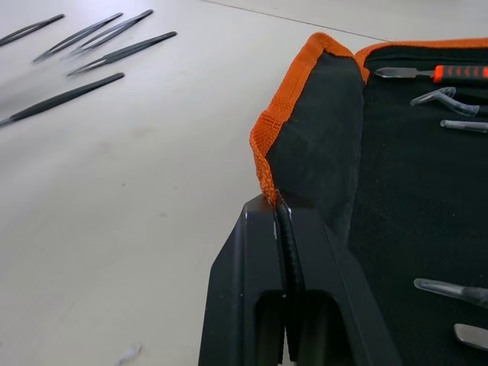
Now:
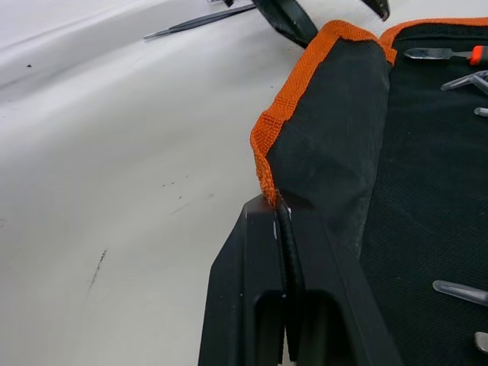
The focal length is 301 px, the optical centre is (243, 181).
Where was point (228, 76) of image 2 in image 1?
[69, 174]
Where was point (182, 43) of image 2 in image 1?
[23, 130]
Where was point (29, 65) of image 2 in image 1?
out of view
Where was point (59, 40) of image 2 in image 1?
out of view
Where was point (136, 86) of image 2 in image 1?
out of view
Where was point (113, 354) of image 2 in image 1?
out of view
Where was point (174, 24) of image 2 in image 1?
[19, 105]
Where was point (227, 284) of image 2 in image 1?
on the gripper
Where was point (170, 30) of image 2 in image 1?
[12, 114]
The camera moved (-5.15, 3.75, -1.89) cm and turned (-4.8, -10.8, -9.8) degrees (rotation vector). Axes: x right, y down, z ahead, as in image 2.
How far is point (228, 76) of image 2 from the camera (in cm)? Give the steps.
Same point in image 1: (69, 174)
Lens distortion: small
With the camera's turn undone = (69, 174) rotated by (4.8, 10.8, 9.8) degrees = (142, 128)
Shift in x = 142 - 228 = -86 px
Pixels from centre = 142 - 243 = -101 px
Depth = (focal length × move right - pixels from centre × move ahead) / shift = (301 × (-5.15) - (-101) × (-1.89)) / (-86) = (-1550.15 - 190.89) / (-86) = -1741.04 / (-86) = 20.2 cm
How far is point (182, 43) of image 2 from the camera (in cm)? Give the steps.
Same point in image 1: (23, 130)
Lens distortion: small
With the camera's turn undone = (23, 130) rotated by (4.8, 10.8, 9.8) degrees = (109, 81)
Shift in x = 109 - 182 = -73 px
Pixels from centre = 109 - 243 = -134 px
Depth = (focal length × move right - pixels from centre × move ahead) / shift = (301 × (-5.15) - (-134) × (-1.89)) / (-73) = (-1550.15 - 253.26) / (-73) = -1803.41 / (-73) = 24.7 cm
